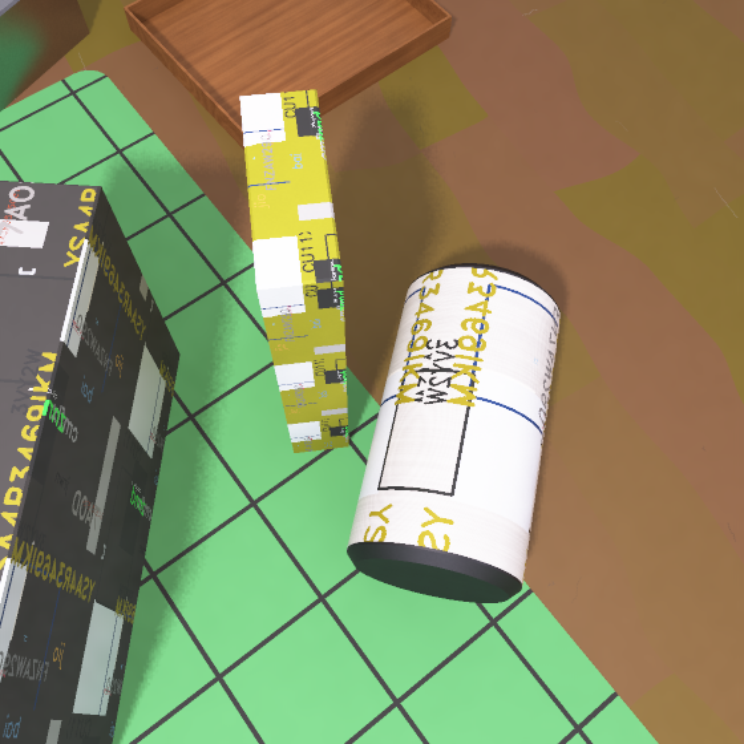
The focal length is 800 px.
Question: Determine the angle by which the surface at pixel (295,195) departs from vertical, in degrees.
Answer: about 90 degrees

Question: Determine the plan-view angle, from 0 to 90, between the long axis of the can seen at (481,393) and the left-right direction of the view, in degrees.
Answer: about 77 degrees

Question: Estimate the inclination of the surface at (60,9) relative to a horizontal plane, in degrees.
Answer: about 90 degrees

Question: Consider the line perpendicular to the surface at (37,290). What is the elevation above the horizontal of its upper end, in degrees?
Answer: about 90 degrees

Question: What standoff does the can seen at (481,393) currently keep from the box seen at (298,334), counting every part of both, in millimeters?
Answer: about 11mm

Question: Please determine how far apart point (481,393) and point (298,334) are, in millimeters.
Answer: about 79mm

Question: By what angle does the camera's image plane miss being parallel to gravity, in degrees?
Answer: about 66 degrees

